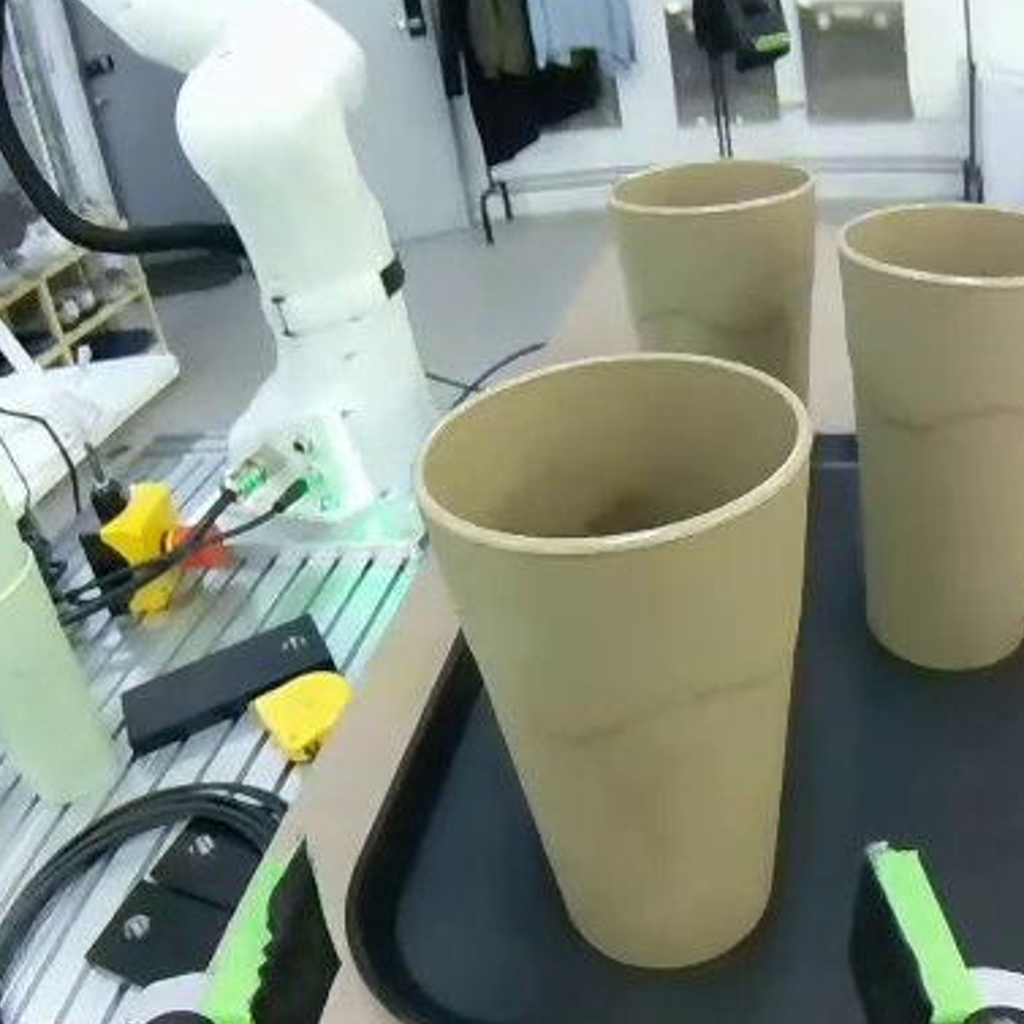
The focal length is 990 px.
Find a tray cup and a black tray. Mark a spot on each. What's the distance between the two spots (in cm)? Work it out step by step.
Tray cup: pixel (715, 234), depth ≈ 34.7 cm
Black tray: pixel (1017, 770), depth ≈ 31.1 cm
Difference in the image plane ≈ 21.7 cm
Depth difference = 34.7 - 31.1 = 3.6 cm
Distance = √(difference in the image plane² + depth difference²) = √(21.7² + 3.6²) = 22.0 cm
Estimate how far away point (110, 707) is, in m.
0.66
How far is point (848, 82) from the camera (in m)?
3.35
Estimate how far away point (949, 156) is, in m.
3.44
